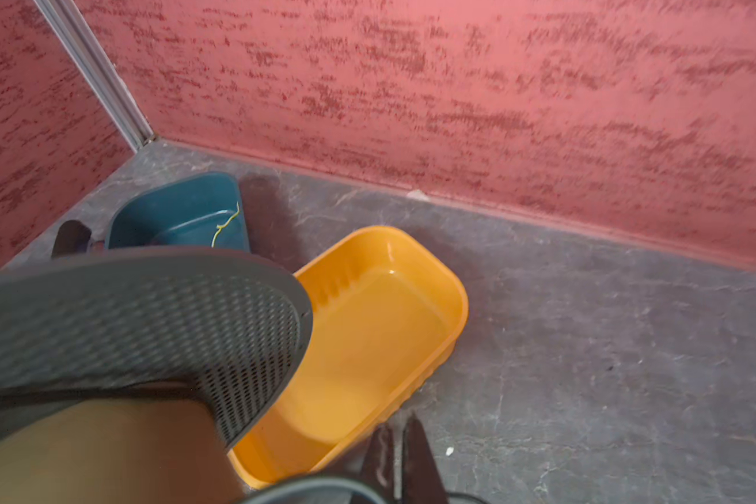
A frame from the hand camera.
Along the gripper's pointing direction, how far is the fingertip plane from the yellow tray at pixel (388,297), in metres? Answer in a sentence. The forward offset of the yellow tray at pixel (388,297) from the gripper's fingertips along the tool axis is 0.308 metres.
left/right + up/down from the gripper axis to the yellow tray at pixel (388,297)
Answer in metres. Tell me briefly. The gripper should go 0.001 metres right and 0.188 metres down.
